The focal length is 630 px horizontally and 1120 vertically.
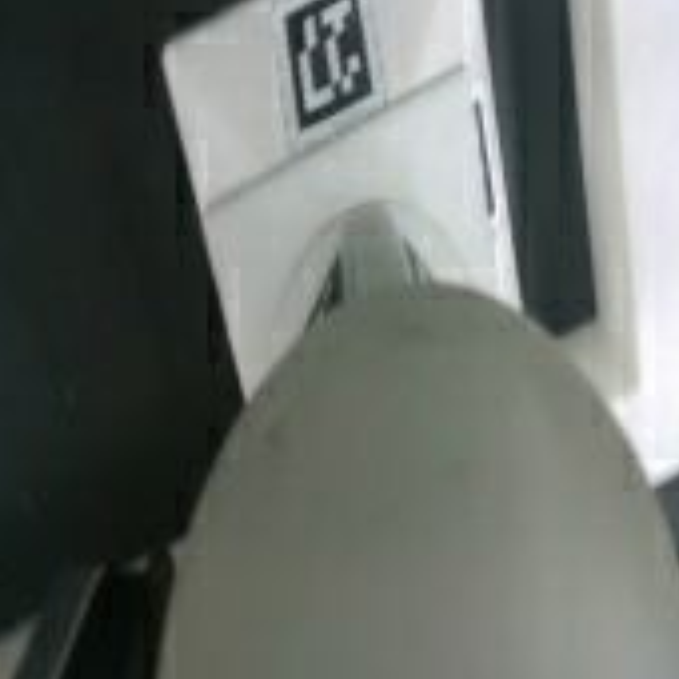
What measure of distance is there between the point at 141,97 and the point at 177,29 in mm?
16

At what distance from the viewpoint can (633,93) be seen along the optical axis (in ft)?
0.529

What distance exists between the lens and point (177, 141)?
0.188m

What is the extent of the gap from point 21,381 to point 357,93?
11.8cm

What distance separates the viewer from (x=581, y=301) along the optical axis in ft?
0.663

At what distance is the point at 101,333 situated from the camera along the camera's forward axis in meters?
0.201

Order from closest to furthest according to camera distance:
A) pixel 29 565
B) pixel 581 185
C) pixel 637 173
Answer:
1. pixel 637 173
2. pixel 581 185
3. pixel 29 565

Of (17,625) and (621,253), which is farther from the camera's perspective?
(17,625)

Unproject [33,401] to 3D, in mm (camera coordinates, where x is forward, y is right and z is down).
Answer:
(205, -96, 11)

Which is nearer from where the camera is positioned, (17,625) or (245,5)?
(245,5)

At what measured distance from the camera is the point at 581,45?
0.174 meters

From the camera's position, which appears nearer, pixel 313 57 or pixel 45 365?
pixel 313 57

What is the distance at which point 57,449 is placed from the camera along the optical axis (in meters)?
0.209

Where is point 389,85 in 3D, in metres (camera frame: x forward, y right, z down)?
(0.171, 0.014, -0.039)

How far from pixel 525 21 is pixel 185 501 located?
0.138 metres

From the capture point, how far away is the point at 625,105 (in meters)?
0.162

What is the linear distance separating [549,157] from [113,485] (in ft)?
0.498

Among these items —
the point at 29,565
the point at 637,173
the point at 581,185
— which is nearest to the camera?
the point at 637,173

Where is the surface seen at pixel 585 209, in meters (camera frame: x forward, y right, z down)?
(0.196, 0.078, -0.023)

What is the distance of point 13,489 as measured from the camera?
21.2 cm

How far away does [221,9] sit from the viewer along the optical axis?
181 mm

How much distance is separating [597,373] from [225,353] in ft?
0.378

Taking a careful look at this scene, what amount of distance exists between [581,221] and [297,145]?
92 mm
